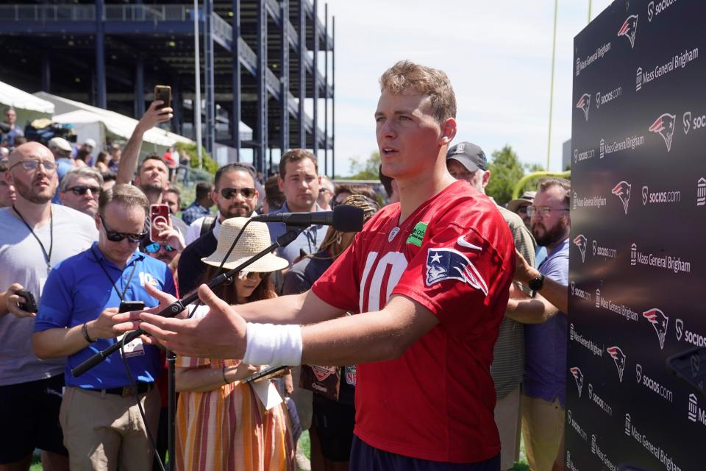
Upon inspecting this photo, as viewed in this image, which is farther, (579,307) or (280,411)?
(280,411)

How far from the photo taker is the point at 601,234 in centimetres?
284

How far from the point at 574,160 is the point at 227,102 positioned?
59.4 m

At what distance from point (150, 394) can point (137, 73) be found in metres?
38.8

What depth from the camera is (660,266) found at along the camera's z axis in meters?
2.22

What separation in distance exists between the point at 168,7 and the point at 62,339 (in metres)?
33.6

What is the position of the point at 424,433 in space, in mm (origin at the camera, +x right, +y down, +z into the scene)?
(263, 727, 2568)

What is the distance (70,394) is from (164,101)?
2.55 metres

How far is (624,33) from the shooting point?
2611 millimetres

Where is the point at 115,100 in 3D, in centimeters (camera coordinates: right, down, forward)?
(-1584, -899, 4662)

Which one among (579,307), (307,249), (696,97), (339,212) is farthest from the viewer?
(307,249)

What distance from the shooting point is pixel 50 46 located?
39.2 metres

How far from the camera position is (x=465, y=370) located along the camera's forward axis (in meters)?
2.59

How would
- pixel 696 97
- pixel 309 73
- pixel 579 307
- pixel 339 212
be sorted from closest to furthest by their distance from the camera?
1. pixel 696 97
2. pixel 339 212
3. pixel 579 307
4. pixel 309 73

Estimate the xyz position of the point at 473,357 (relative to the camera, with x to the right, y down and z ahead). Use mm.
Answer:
(451, 454, 2609)

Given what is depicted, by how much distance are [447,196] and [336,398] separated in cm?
212

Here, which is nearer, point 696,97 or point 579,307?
point 696,97

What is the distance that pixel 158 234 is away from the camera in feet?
18.1

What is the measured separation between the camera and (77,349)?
13.0 ft

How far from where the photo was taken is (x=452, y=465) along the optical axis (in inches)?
101

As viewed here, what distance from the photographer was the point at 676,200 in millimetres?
2098

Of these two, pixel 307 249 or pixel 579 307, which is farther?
pixel 307 249

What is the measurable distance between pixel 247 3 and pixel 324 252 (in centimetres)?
4210
